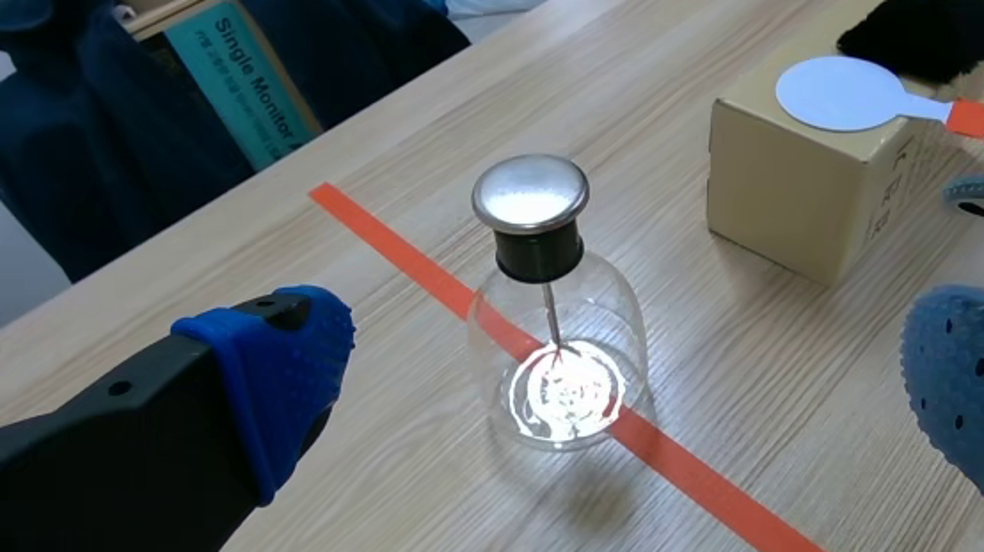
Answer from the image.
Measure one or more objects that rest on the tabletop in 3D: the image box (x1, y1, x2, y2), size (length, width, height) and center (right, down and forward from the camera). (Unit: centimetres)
1. clear glass jar: [467, 156, 648, 451], [8.6, 5.7, 15.4], [3.0, 2.5, 33.8] cm

